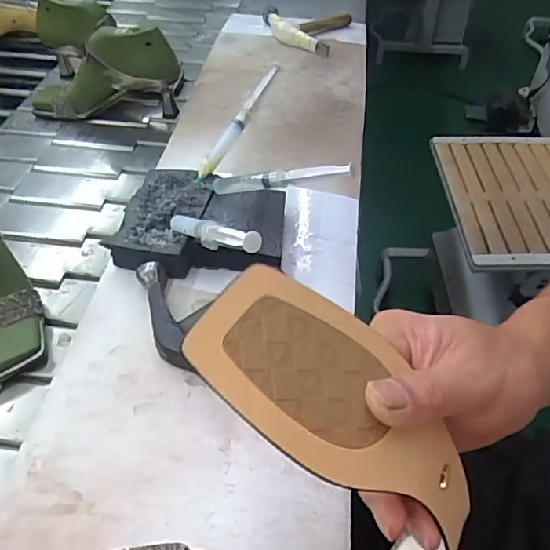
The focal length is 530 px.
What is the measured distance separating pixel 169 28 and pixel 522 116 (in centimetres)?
143.8

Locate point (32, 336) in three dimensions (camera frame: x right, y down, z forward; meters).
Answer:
(-0.233, 0.059, 0.512)

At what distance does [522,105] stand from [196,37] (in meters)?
1.416

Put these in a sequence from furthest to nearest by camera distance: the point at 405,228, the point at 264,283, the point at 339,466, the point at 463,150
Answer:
the point at 405,228 → the point at 463,150 → the point at 264,283 → the point at 339,466

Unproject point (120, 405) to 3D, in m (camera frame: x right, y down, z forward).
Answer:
(-0.125, 0.105, 0.434)

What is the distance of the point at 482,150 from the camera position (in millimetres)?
1098

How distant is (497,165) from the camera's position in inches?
42.07

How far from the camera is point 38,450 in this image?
0.410m

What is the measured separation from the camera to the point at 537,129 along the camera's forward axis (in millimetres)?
1913

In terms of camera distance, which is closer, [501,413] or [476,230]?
[501,413]

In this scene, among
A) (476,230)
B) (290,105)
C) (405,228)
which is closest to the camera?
(290,105)

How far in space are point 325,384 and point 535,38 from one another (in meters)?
2.536

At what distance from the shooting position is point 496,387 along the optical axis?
25.2 cm

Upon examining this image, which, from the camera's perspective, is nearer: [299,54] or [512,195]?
[299,54]

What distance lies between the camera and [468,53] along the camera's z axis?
7.625 ft

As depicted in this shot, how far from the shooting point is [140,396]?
1.441ft

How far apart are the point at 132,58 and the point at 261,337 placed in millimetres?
630

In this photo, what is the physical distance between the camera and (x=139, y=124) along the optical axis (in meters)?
0.812

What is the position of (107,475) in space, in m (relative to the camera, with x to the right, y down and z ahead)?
(-0.123, 0.146, 0.399)

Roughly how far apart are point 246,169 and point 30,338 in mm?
299

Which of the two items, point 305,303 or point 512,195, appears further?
point 512,195

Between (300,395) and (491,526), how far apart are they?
0.338 meters

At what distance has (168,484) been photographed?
396 mm
